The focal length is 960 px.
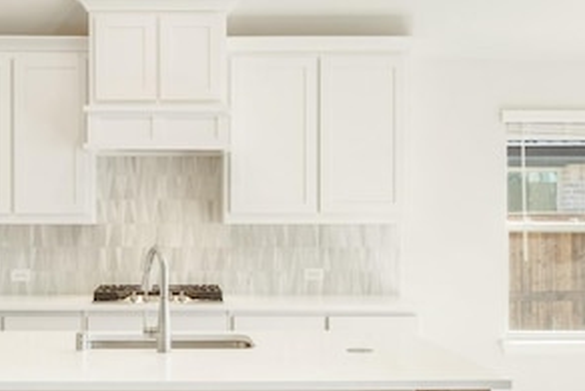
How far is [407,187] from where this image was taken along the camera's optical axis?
5552 mm

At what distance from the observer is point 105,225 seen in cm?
565

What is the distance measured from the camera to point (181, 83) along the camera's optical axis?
5132mm

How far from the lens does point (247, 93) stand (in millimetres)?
5411

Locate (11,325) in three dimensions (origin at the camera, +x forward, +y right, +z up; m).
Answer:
(4.88, -1.47, -0.68)

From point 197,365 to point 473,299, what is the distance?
347 cm

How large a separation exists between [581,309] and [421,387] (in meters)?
3.88

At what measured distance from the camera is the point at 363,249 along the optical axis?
585 centimetres

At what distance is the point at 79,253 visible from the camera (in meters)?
5.64

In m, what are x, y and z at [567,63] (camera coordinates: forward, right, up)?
(6.15, 1.63, 0.78)

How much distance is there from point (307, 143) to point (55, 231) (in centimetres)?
158

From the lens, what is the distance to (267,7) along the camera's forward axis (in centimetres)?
545

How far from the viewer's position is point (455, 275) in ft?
19.7

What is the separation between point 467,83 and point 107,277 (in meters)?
2.47

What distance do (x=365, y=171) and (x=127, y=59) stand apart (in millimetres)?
1451

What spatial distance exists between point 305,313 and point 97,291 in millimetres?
1172

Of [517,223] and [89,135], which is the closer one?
[89,135]

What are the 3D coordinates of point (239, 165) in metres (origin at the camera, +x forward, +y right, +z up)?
(5.40, -0.30, 0.17)

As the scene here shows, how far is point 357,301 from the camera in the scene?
5376 mm

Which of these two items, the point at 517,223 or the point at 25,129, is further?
the point at 517,223

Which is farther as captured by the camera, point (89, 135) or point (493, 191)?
point (493, 191)
